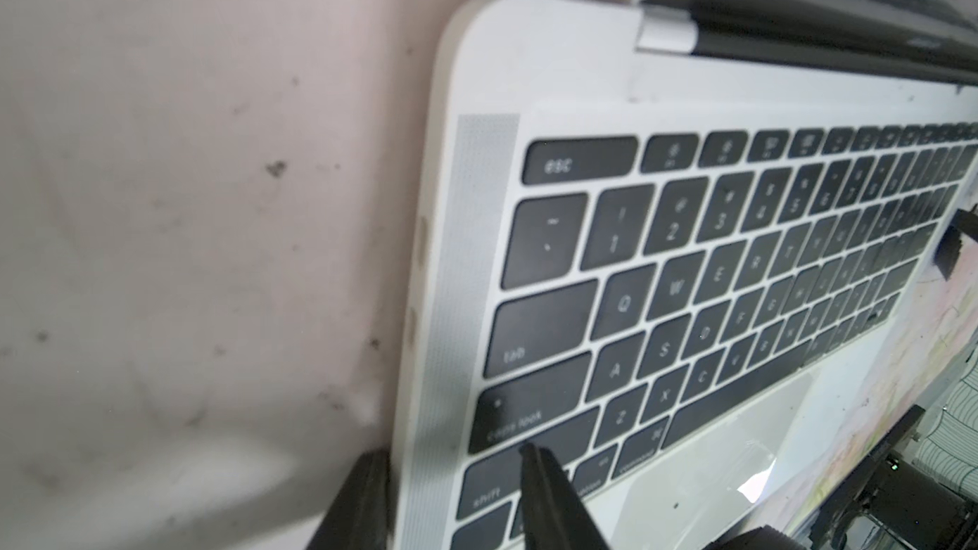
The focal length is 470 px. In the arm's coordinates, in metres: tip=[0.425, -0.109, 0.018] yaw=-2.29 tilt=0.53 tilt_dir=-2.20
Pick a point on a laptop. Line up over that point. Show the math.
Laptop: pixel (718, 117)
Going straight down, the gripper lands at: (454, 477)
Gap right in the picture ≈ 0.056 m
Gap up in the picture ≈ 0.062 m
Picture right, in the arm's axes = (cos(yaw), sin(yaw)) = (cos(-2.29), sin(-2.29)) = (-0.659, -0.752)
Picture up, in the arm's axes = (-sin(yaw), cos(yaw)) = (0.752, -0.659)
Move = gap right · picture right + gap up · picture up = 0.056 · (-0.659, -0.752) + 0.062 · (0.752, -0.659) = (0.010, -0.083) m
New position = tip + move = (0.425, -0.109) + (0.010, -0.083) = (0.435, -0.192) m
Distance to move = √(0.010² + (-0.083)²) = 0.084 m
Lined up to begin with (within 0.02 m)? 0.084 ≥ 0.02, so no
